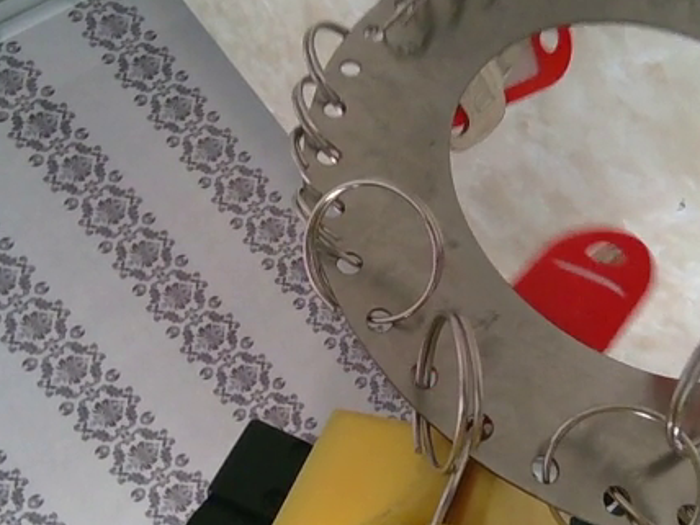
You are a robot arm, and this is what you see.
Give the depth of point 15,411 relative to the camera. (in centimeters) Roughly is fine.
70

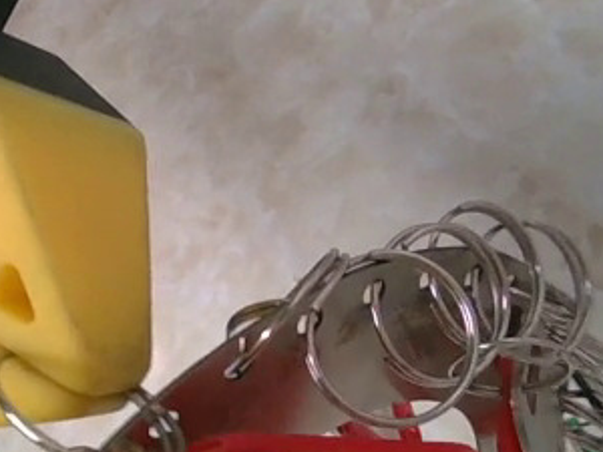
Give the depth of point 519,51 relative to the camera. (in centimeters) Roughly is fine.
37

